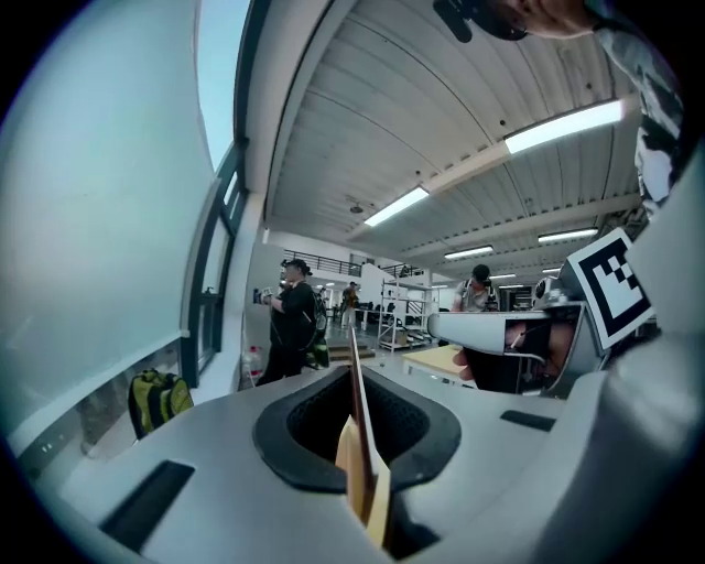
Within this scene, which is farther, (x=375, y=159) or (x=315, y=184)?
(x=315, y=184)

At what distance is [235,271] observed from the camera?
179.3cm

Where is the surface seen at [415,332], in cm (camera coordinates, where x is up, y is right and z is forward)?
(-140.2, 193.1, 470.4)

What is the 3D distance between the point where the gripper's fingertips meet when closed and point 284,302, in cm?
149.2

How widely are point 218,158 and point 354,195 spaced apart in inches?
76.06

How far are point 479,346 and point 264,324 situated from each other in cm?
219.8

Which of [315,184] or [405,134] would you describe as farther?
[315,184]

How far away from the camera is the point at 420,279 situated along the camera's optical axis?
5061 mm

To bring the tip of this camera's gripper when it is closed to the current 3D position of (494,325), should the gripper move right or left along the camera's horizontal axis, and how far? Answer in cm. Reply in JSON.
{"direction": "right", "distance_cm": 9.7}

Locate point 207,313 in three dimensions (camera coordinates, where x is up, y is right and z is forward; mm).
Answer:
(-311, -1598, 1497)

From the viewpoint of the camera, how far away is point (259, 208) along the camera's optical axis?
2018 millimetres

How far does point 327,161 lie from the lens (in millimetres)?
1784

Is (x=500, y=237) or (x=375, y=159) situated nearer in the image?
(x=375, y=159)

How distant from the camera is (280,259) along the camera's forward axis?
2.120 m

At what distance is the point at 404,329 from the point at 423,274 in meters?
1.937

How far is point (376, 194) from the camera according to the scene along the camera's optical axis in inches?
93.23

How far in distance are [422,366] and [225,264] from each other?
2.272 meters

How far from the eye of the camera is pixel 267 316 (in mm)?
1938

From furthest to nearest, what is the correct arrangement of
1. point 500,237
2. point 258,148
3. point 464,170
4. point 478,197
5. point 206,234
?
point 500,237
point 478,197
point 464,170
point 258,148
point 206,234

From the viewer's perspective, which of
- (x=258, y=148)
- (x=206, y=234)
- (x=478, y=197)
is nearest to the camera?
(x=206, y=234)

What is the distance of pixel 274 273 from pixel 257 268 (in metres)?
0.238

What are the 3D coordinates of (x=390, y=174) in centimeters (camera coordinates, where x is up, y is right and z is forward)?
(145.7, 51.2, 191.2)

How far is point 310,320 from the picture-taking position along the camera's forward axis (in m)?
1.545

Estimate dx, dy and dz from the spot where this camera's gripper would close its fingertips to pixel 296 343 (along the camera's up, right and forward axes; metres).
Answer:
(-0.493, -0.524, 1.375)

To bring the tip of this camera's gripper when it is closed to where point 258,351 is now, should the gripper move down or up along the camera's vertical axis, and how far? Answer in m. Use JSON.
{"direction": "down", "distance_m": 0.742}

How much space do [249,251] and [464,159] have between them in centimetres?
283.6

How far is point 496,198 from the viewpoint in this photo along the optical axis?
1.901m
